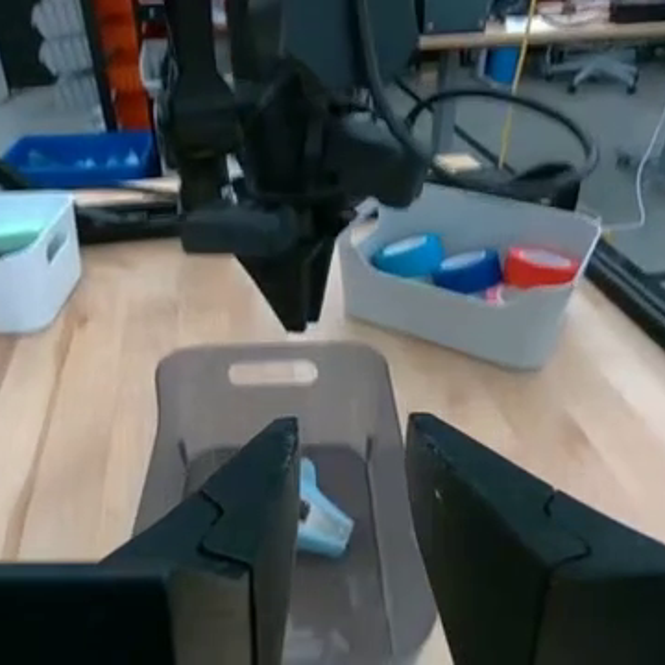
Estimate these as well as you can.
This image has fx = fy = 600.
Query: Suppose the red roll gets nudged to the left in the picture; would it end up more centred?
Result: yes
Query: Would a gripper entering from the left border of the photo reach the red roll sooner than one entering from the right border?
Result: no
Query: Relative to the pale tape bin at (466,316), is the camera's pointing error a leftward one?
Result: yes
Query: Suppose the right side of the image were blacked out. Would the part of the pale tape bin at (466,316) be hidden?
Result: yes
